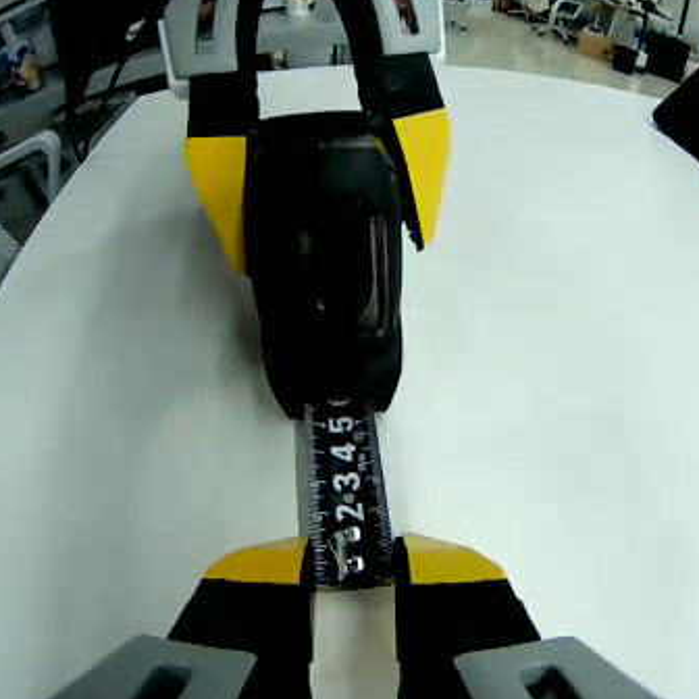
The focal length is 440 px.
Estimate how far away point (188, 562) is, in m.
0.119
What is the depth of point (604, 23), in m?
3.160
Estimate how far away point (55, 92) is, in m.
0.793
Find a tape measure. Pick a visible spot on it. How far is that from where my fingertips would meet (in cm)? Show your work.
Where the fingertips would meet: at (354, 535), depth ≈ 12.5 cm
Tape measure: at (346, 477), depth ≈ 12.9 cm
Ahead = object depth - fingertip depth = 12.9 - 12.5 = 0.4 cm
Right of the fingertips ≈ -0.3 cm
Down from the fingertips ≈ -1.8 cm
Total distance = √(ahead² + right² + down²) = √(0.4² + (-0.3)² + (-1.8)²) = 1.9 cm
